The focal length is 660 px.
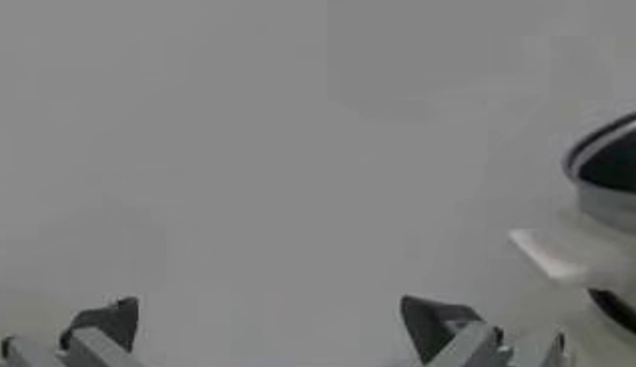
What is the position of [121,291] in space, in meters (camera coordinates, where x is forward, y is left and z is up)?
(0.655, 0.200, -0.110)

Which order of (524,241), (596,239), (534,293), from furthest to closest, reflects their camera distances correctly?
(534,293), (524,241), (596,239)

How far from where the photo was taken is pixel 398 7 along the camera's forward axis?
2.021ft

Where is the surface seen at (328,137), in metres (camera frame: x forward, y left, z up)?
(0.636, -0.008, 0.044)

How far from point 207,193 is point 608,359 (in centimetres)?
39.5

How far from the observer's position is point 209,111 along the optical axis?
625 mm

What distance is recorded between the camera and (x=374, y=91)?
24.78 inches

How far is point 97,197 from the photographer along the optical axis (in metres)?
0.63

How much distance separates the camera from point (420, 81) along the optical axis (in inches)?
24.79

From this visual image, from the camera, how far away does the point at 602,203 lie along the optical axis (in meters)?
0.33

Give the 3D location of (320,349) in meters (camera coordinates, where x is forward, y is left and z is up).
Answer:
(0.681, 0.000, -0.168)

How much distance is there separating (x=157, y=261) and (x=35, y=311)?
0.460 ft

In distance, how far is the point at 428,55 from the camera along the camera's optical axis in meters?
0.63

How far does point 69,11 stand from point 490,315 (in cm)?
50.8

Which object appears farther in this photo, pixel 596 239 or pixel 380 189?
pixel 380 189

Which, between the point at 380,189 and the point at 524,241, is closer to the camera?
the point at 524,241

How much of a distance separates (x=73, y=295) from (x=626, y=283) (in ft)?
1.70

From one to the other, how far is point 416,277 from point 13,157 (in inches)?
16.39

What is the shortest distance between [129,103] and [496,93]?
347 mm

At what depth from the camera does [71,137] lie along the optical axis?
622 mm

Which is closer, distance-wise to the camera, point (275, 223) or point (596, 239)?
point (596, 239)

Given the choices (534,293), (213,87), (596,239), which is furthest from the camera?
(534,293)

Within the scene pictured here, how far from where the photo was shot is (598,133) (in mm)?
448
